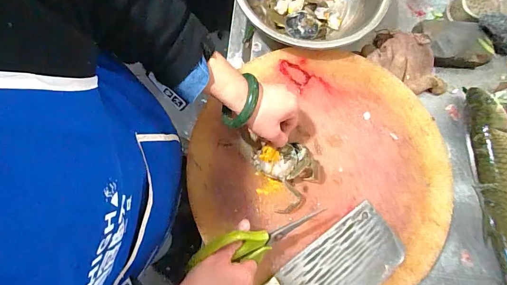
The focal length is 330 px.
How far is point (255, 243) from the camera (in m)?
0.421
